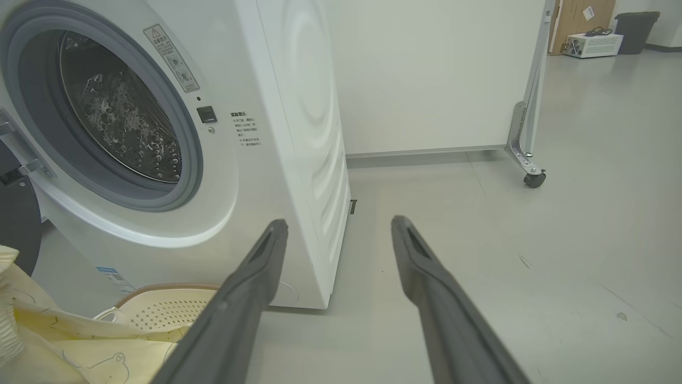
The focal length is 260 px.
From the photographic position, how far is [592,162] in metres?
0.900

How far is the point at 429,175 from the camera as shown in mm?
987

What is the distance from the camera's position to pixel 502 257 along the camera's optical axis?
649 millimetres

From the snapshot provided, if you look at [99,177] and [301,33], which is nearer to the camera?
[301,33]

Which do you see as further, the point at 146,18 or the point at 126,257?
the point at 126,257

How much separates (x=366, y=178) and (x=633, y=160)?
0.931m

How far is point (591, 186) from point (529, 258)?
41.0 cm

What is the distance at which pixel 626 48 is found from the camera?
2012mm

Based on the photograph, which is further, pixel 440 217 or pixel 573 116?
pixel 573 116

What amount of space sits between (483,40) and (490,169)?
1.412ft

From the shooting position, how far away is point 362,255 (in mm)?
721

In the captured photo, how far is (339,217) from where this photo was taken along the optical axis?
0.725 m

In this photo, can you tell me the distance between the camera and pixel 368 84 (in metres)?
0.886

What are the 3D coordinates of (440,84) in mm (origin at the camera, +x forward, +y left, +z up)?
(863, -329, 344)

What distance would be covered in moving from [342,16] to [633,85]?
5.935ft

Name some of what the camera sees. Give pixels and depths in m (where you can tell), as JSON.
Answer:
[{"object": "bin", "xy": [636, 32]}, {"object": "caster", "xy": [534, 178], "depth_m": 0.830}]

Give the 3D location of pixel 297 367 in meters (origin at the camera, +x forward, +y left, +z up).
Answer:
(0.511, 0.081, -0.345)

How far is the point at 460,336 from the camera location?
0.069m
